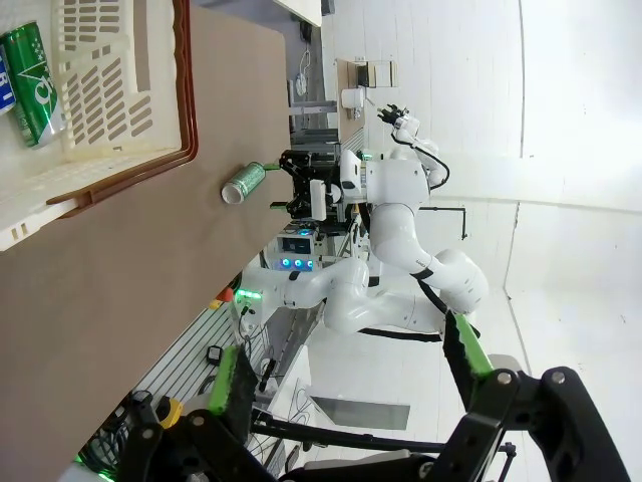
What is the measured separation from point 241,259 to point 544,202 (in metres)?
4.578

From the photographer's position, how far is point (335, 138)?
298.5 cm

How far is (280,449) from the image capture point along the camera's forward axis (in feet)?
4.011

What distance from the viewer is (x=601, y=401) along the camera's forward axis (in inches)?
100.69

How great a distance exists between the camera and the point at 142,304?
1.709ft

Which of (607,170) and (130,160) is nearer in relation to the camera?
(130,160)

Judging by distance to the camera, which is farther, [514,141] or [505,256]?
[505,256]

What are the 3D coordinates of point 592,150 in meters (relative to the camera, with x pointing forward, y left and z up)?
(3.639, -3.490, 1.256)

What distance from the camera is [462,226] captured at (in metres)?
4.377

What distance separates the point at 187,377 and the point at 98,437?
35.5 centimetres

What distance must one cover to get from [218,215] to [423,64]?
416.9 centimetres

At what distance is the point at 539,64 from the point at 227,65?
4406 millimetres

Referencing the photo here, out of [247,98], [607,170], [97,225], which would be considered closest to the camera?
[97,225]

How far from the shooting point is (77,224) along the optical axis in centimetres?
38.6

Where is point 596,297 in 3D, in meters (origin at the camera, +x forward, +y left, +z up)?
(4.131, -3.949, -0.719)

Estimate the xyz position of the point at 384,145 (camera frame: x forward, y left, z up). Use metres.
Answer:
(4.263, -0.768, 1.247)

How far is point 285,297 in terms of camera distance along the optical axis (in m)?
1.060

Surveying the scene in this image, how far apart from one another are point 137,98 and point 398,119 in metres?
2.610

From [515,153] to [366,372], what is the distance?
320.5cm

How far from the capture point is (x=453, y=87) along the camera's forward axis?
3968 mm

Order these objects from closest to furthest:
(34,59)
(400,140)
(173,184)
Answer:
(34,59) < (173,184) < (400,140)

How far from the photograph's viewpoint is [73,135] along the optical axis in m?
0.338

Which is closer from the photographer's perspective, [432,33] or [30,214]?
[30,214]
